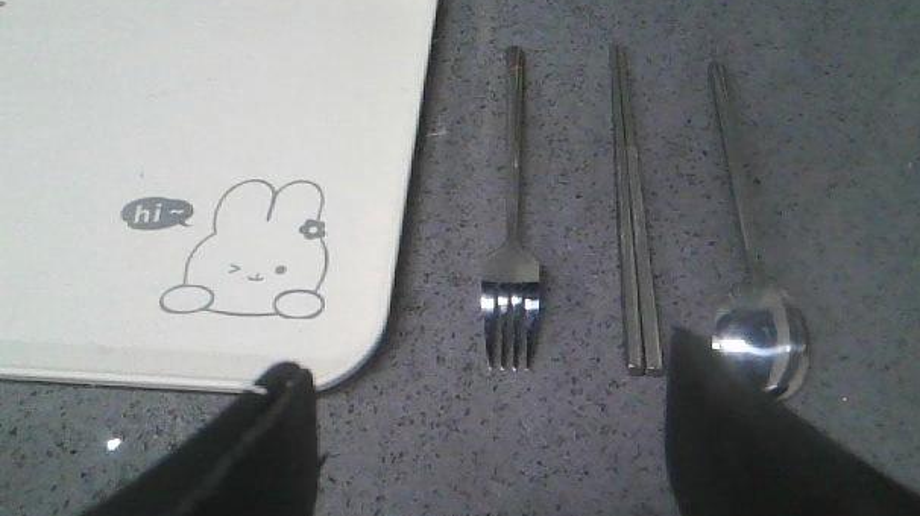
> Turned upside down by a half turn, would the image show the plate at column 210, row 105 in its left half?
No.
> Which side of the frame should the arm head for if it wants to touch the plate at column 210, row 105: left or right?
Left.
